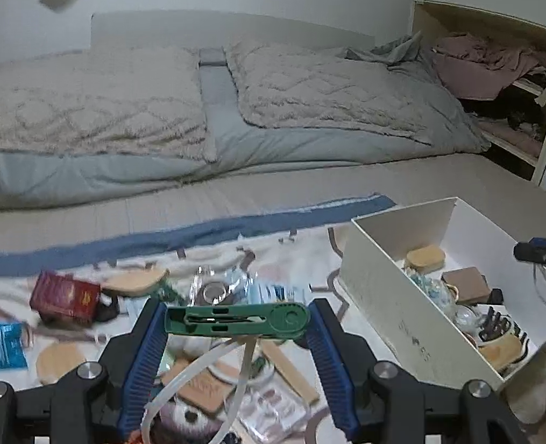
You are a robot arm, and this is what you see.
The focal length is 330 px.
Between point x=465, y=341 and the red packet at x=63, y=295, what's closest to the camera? Looks like point x=465, y=341.
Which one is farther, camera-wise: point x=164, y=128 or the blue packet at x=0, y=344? It would be point x=164, y=128.
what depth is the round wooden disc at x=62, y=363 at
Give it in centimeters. Maybe 29.2cm.
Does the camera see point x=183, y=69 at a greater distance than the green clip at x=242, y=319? yes
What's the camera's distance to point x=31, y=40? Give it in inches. I'd estimate 27.7in.
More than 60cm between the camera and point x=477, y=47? yes
